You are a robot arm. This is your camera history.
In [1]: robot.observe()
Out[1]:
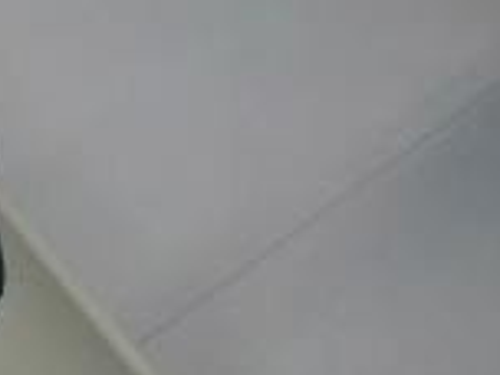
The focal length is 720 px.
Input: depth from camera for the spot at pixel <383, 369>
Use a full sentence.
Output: The spot at pixel <383, 369> lies at roughly 9.8 inches from the camera.
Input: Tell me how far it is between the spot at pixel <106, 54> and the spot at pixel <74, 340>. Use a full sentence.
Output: Measured in 3D, the distance from the spot at pixel <106, 54> to the spot at pixel <74, 340> is 7.2 inches.
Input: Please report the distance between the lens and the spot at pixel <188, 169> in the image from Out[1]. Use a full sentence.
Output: The spot at pixel <188, 169> in the image from Out[1] has a depth from the camera of 11.5 inches.
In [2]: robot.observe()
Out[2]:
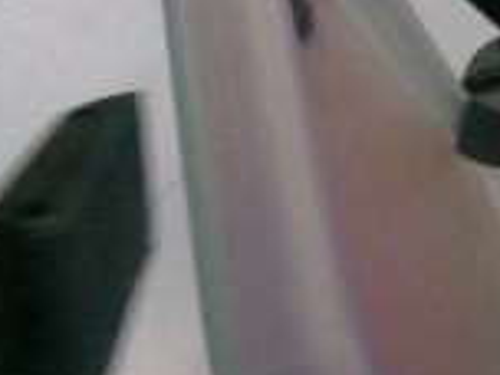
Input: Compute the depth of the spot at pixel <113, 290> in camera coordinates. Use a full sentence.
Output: The distance between the lens and the spot at pixel <113, 290> is 3.7 inches.
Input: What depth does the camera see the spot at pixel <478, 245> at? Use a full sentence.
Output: The distance from the camera to the spot at pixel <478, 245> comes out to 5.8 inches.
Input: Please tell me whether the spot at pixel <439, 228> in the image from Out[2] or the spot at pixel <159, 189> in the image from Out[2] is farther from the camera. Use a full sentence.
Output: Comparing how far the spot at pixel <439, 228> in the image from Out[2] and the spot at pixel <159, 189> in the image from Out[2] are from the camera, the farther is the spot at pixel <159, 189> in the image from Out[2].
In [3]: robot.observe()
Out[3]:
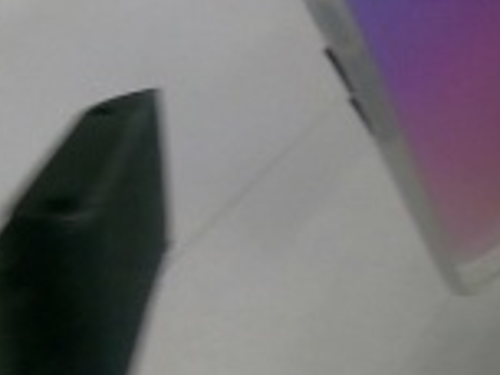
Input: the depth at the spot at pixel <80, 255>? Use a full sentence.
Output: In this image, the depth of the spot at pixel <80, 255> is roughly 3.3 inches.
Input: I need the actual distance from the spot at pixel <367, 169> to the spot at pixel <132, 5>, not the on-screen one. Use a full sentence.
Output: The spot at pixel <132, 5> lies at a distance from the spot at pixel <367, 169> of about 5.0 inches.
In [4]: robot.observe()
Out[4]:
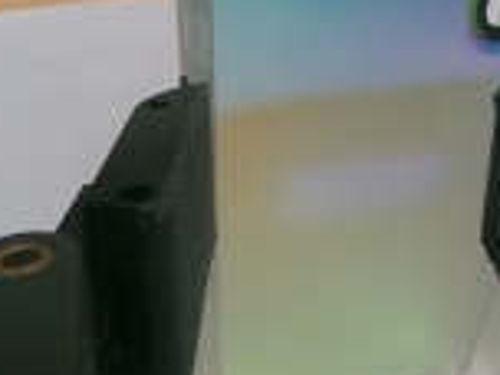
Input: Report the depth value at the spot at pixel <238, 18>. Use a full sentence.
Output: From the lens, the spot at pixel <238, 18> is about 4.1 inches away.
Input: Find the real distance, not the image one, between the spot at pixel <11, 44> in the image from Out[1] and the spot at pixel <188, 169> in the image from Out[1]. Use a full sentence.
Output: A string stretched from the spot at pixel <11, 44> in the image from Out[1] to the spot at pixel <188, 169> in the image from Out[1] would measure 3.9 inches.
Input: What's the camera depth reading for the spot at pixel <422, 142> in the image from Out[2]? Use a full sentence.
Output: The scene depth at the spot at pixel <422, 142> in the image from Out[2] is 5.7 inches.
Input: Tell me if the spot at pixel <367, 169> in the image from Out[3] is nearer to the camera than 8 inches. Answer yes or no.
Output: no
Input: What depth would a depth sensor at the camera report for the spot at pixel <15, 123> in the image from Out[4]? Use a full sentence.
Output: The photo places the spot at pixel <15, 123> in the image from Out[4] at a depth of 9.3 inches.
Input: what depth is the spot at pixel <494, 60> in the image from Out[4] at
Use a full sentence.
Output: The depth of the spot at pixel <494, 60> in the image from Out[4] is 5.2 inches.
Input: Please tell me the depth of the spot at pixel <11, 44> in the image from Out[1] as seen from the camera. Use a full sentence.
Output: Relative to the camera, the spot at pixel <11, 44> in the image from Out[1] sits at a depth of 12.6 inches.
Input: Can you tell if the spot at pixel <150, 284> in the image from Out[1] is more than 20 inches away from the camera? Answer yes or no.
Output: no
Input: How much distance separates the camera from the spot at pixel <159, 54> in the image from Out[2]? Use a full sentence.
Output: The estimated depth of the spot at pixel <159, 54> in the image from Out[2] from the camera is 12.8 inches.
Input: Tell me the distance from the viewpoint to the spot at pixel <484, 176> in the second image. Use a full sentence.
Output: The z-distance from the camera to the spot at pixel <484, 176> in the second image is 6.5 inches.
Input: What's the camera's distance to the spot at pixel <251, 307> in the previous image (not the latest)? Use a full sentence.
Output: From the look of it, the spot at pixel <251, 307> in the previous image (not the latest) is 10.4 inches from the camera.
